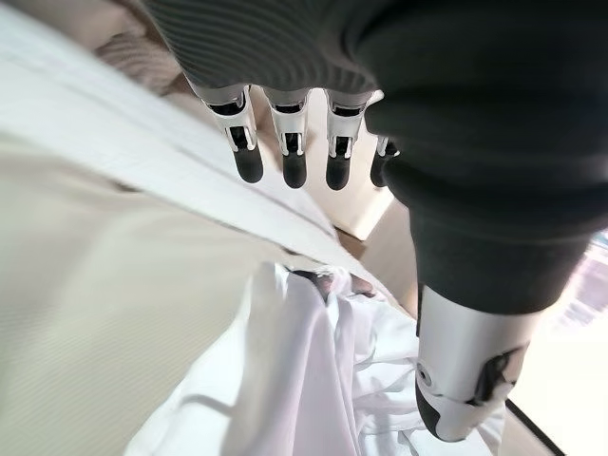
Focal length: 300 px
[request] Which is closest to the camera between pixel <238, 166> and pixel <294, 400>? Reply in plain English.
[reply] That would be pixel <294, 400>.
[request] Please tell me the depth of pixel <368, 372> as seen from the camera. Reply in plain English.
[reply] I'd estimate 21.3 centimeters.
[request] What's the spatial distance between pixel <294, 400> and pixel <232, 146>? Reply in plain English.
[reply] ~12.0 centimeters
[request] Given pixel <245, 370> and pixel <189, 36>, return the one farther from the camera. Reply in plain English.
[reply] Farther: pixel <245, 370>
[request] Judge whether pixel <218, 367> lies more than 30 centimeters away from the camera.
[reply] No.
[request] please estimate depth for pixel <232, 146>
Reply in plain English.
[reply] The camera is 14.8 centimeters from pixel <232, 146>.
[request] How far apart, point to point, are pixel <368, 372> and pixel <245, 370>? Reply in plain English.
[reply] About 11.0 centimeters, straight-line.
